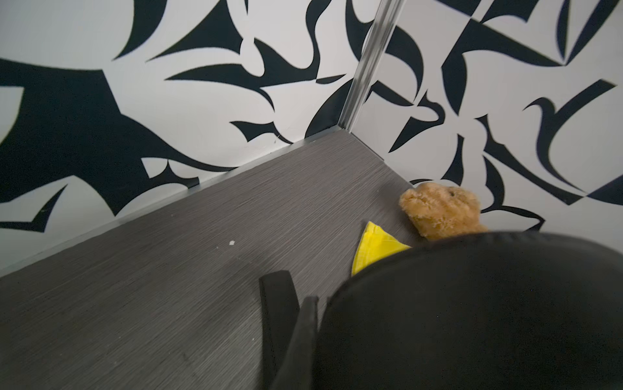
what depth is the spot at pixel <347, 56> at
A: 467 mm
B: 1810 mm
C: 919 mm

A: 467 mm

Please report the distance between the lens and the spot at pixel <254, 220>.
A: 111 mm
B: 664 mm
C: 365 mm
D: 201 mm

C: 365 mm

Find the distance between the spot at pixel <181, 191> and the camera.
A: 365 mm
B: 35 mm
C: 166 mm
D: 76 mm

A: 365 mm

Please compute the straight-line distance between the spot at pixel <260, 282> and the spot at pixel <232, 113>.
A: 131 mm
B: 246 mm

B: 246 mm

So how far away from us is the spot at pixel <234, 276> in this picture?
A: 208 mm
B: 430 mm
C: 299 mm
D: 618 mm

C: 299 mm

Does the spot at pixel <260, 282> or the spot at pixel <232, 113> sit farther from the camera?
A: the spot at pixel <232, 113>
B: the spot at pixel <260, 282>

A: the spot at pixel <232, 113>

